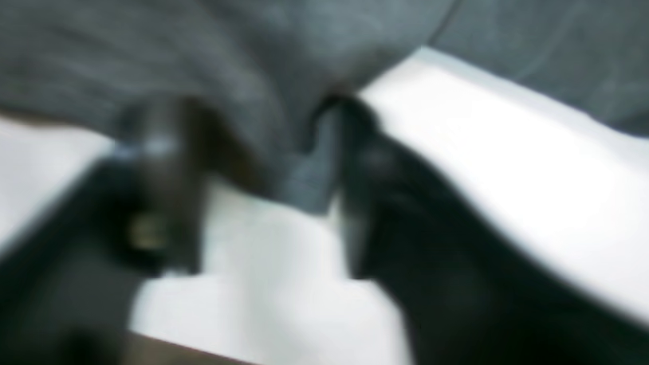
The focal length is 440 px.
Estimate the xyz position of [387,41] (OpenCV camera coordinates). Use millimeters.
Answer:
(13, -31, 97)

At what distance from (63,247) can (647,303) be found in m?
0.17

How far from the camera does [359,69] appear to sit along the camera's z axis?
3.88 inches

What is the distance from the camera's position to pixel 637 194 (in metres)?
0.13

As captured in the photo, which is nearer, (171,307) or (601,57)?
(601,57)

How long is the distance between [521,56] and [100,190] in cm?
9.2

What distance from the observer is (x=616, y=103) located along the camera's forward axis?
0.10m

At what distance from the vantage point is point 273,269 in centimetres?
13.6

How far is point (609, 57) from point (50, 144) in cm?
13.9

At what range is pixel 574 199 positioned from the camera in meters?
0.13

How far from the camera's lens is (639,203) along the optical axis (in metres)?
0.13

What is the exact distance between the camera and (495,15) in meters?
0.10

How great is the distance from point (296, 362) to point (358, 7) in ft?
0.39

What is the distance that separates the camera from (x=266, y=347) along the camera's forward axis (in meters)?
0.15

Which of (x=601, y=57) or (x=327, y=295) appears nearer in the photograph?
(x=601, y=57)

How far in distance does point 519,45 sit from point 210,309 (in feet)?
0.38

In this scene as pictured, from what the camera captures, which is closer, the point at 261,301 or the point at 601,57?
the point at 601,57

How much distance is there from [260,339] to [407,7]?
0.370 feet

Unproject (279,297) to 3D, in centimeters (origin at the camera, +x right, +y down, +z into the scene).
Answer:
(-1.5, 3.7, 14.1)

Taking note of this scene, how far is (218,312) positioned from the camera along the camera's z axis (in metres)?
0.14

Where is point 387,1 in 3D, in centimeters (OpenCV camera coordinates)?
(1.3, -3.9, 9.4)
